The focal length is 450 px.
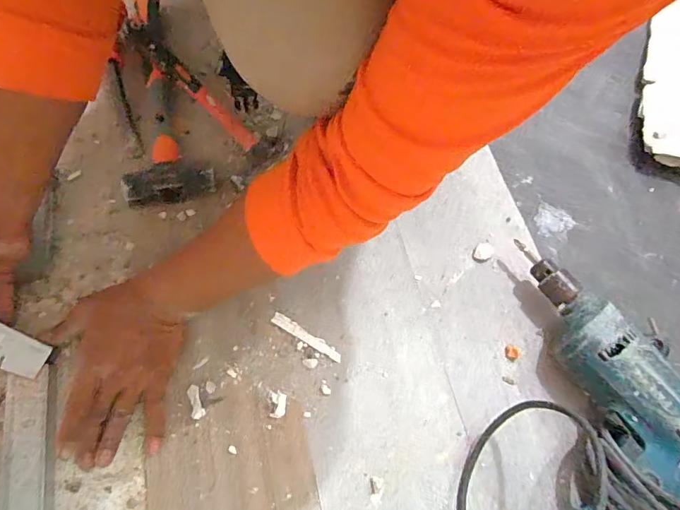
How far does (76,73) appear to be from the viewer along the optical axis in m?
0.361

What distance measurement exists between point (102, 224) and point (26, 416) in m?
0.218

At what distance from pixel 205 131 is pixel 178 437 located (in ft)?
1.202

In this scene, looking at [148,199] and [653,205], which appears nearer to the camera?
[148,199]

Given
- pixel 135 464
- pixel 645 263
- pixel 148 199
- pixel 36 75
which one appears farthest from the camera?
pixel 645 263

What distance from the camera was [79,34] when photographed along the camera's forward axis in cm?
35.3

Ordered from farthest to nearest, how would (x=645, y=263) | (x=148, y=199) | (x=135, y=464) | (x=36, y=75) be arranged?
(x=645, y=263)
(x=148, y=199)
(x=135, y=464)
(x=36, y=75)

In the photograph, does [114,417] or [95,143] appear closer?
[114,417]

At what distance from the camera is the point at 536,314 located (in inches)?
20.01

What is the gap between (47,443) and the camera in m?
0.383

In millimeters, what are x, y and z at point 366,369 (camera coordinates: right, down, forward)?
(26, 118, 465)

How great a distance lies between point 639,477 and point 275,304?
1.171 ft

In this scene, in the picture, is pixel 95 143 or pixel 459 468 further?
pixel 95 143

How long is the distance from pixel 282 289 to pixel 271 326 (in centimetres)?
4.4

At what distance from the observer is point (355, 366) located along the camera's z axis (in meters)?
0.465

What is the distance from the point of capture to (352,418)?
442 mm

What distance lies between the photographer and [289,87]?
0.957 feet

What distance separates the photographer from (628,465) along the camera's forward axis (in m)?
0.403

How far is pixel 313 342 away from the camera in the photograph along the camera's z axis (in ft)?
1.539

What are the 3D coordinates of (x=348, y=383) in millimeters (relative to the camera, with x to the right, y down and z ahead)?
(7, 131, 455)

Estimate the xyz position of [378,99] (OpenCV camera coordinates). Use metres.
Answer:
(0.021, -0.090, 0.262)

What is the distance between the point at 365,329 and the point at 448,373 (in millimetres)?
95

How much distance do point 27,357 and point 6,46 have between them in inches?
10.94
